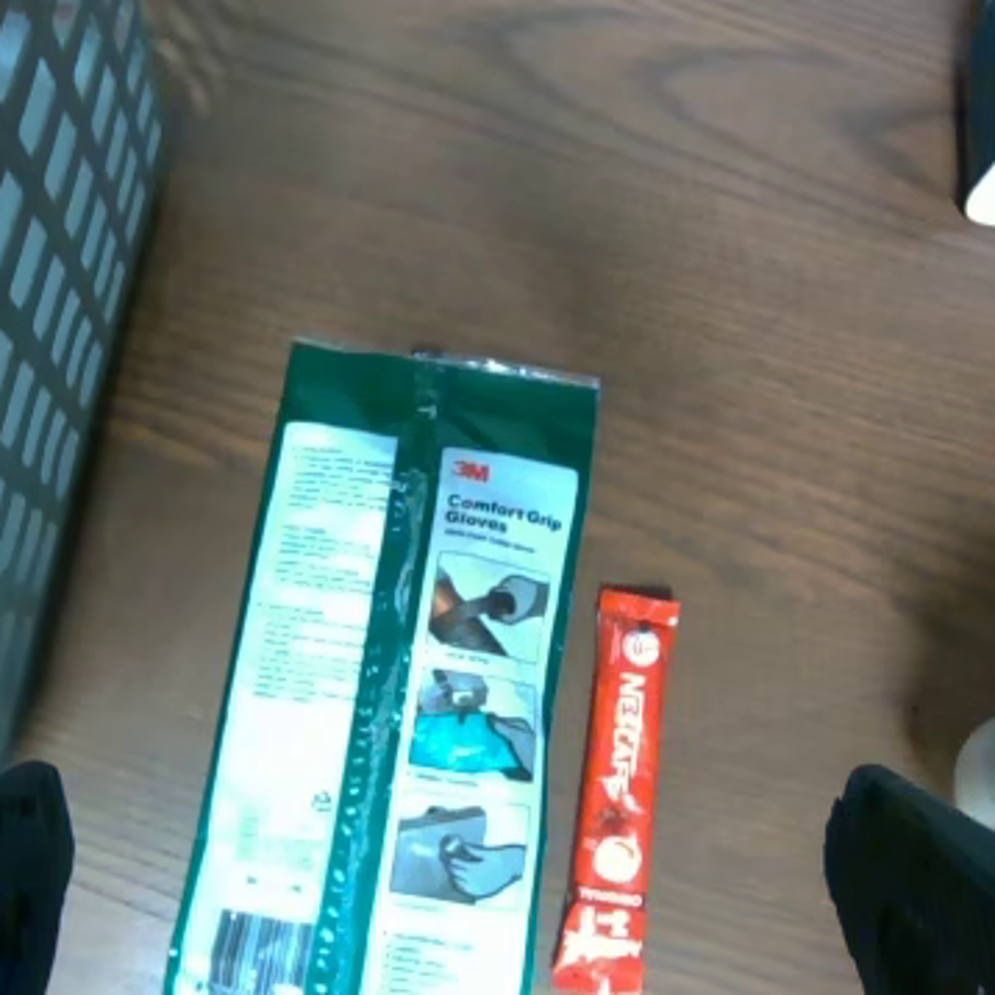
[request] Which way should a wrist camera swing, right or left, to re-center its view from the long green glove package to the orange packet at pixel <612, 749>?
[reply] Right
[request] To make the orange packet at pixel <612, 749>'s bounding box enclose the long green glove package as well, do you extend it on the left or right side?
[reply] Left
